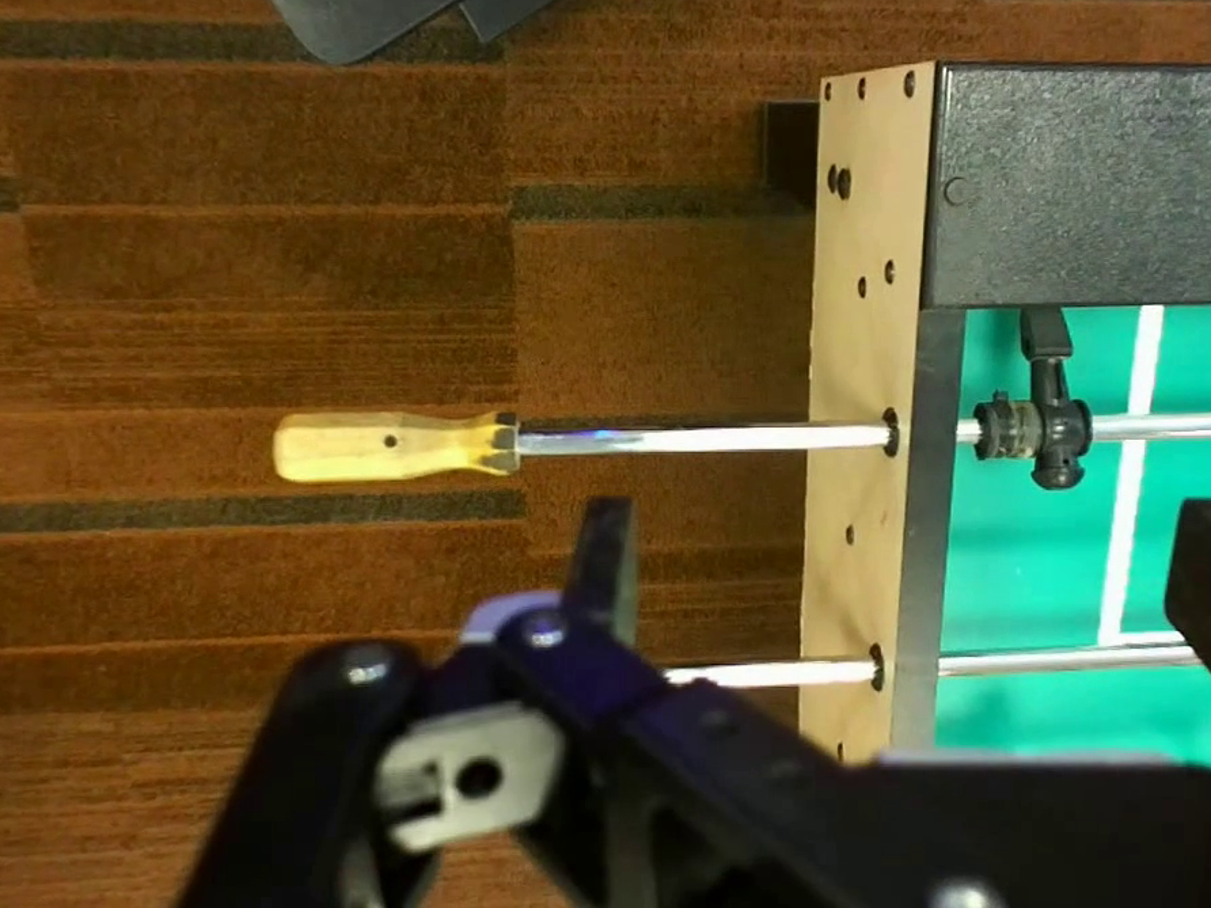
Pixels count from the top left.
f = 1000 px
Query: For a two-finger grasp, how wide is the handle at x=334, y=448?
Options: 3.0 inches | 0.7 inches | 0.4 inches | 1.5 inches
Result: 1.5 inches
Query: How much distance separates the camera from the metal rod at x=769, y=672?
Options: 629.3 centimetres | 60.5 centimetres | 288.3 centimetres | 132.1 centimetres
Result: 60.5 centimetres
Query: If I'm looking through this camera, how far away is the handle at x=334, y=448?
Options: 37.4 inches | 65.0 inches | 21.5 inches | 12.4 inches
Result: 21.5 inches
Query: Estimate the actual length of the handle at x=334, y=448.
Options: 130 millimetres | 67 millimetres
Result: 130 millimetres
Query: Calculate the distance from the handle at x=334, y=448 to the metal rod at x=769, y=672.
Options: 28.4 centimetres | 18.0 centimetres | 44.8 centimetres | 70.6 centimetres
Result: 28.4 centimetres
